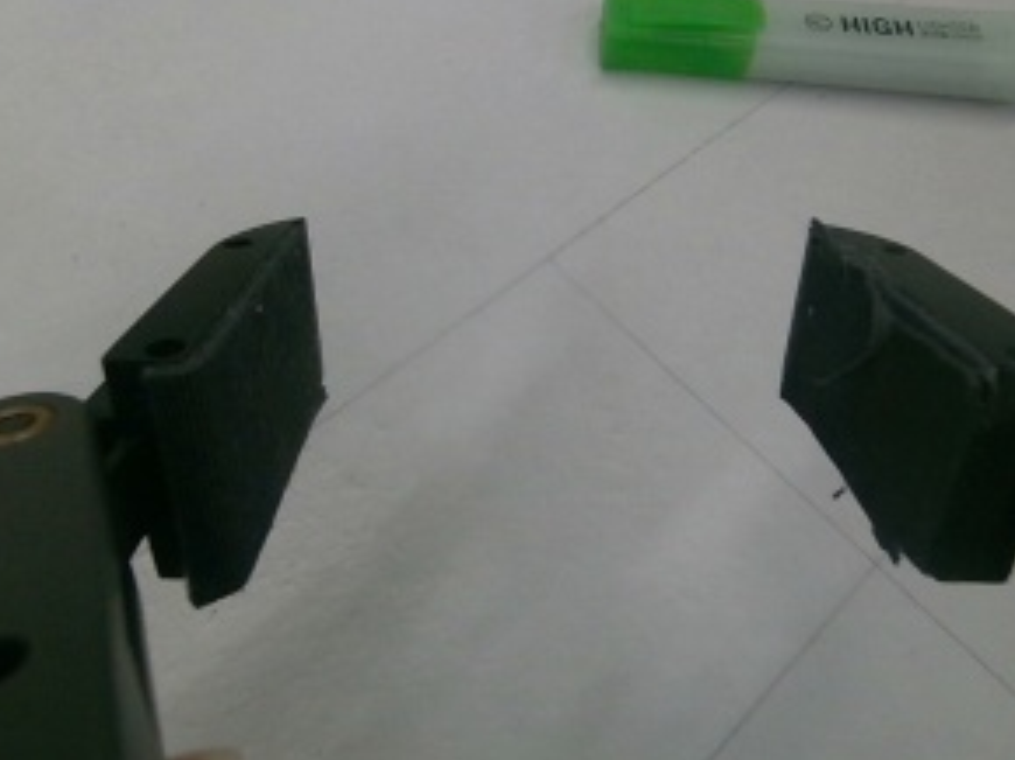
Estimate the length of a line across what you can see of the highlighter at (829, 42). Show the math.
Real size ≈ 2.1 cm
Edges: (826, 83), (833, 3)
Size in pixels = √((833 - 826)² + (83 - 3)²) = 80 px
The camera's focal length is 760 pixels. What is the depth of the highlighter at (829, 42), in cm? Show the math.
Distance from the camera = focal length × real size / size in pixels = 760 × 2.1 / 80 = 19.9 cm
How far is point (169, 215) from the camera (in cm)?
17.6
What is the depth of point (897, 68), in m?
0.197
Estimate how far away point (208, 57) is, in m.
0.201
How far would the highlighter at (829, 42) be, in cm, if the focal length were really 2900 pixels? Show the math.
Distance from the camera = focal length × real size / size in pixels = 2900 × 2.1 / 80 = 76.1 cm
